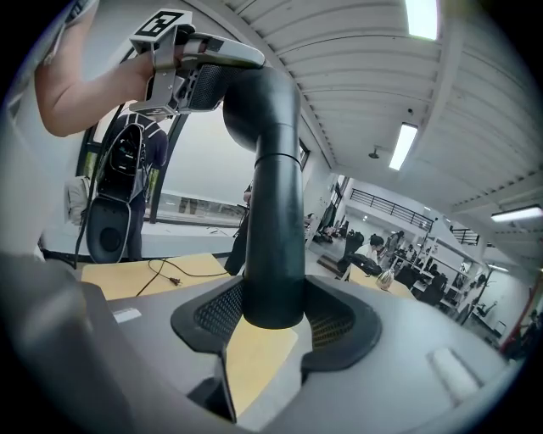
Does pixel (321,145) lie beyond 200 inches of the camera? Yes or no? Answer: no
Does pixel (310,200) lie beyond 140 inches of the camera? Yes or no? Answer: no
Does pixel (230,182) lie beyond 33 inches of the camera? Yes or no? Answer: yes
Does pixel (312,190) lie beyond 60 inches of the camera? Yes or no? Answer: yes
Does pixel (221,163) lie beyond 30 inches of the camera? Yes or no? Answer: yes
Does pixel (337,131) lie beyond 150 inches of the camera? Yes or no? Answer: no
